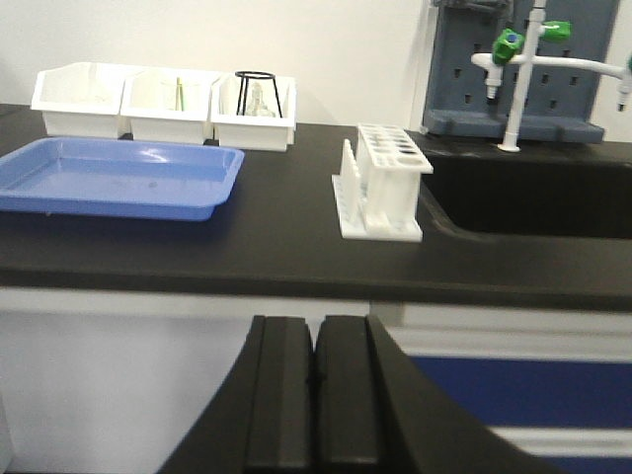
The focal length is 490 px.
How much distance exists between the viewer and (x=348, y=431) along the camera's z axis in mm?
85

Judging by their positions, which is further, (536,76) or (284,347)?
(536,76)

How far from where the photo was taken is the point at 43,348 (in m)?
0.969

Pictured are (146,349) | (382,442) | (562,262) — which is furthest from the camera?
(146,349)

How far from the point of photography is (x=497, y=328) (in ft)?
1.797

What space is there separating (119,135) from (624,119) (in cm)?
116.7

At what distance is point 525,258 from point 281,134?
1.656 ft

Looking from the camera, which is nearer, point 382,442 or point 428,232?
point 382,442

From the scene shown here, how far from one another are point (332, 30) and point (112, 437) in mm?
1017

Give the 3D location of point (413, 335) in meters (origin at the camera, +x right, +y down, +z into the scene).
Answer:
(0.111, 0.127, 0.554)

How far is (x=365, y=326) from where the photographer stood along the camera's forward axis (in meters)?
0.116

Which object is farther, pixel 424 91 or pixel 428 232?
pixel 424 91

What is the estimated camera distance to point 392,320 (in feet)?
1.772

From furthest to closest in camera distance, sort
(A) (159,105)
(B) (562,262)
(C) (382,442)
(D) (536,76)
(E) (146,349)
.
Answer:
1. (D) (536,76)
2. (A) (159,105)
3. (E) (146,349)
4. (B) (562,262)
5. (C) (382,442)

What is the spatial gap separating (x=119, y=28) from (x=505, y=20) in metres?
0.836

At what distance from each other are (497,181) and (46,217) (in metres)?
0.836

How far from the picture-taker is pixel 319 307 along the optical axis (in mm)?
520

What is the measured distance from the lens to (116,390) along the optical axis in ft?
3.329

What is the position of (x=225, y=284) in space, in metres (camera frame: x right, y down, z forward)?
(-0.091, 0.063, 0.501)

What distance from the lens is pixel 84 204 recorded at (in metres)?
0.586

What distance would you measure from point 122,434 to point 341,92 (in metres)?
0.904

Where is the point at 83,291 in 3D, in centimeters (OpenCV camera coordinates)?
(-23.5, 7.0, 50.3)

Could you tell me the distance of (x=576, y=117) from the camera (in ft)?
3.854
